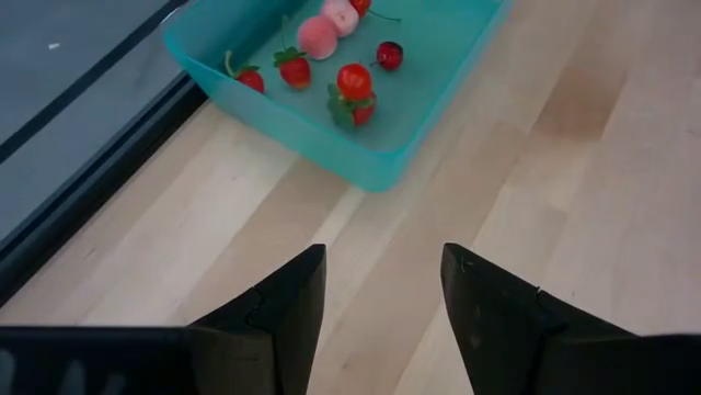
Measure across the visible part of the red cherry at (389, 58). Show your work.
True size ≈ 2.3 cm
Endpoints: (389, 42), (389, 70)
Size in pixels = 70 - 42 = 28 px
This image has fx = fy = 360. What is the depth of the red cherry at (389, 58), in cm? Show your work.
Distance from the camera = focal length · true size / size in pixels = 360 · 2.3 / 28 = 29.6 cm
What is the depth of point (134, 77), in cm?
140.0
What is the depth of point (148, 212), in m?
0.255
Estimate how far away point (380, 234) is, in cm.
24.3
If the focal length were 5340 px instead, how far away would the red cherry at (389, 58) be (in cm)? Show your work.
Distance from the camera = focal length · true size / size in pixels = 5340 · 2.3 / 28 = 438.6 cm
